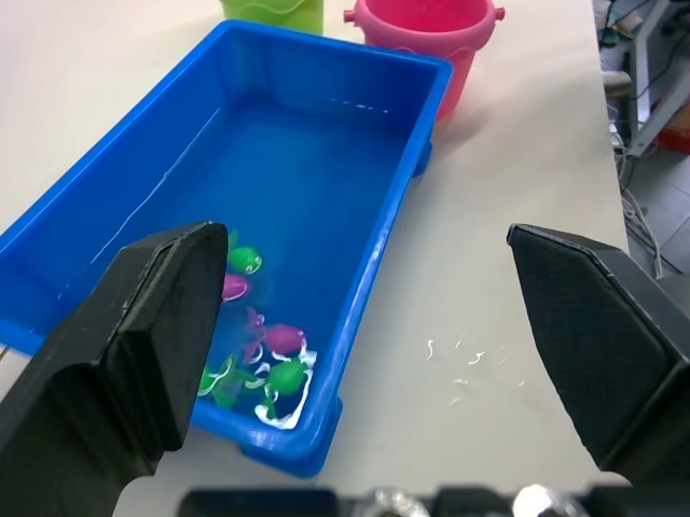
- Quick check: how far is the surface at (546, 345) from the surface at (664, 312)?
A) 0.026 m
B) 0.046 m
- A
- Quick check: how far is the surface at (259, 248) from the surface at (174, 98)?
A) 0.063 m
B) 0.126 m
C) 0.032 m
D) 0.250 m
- B
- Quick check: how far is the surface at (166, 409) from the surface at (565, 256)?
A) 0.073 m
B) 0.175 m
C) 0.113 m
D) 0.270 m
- A
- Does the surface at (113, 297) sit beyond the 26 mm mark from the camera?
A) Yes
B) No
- A
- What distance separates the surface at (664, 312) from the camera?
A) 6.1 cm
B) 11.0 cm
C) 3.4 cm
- A
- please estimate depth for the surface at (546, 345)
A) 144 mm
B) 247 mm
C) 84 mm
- C
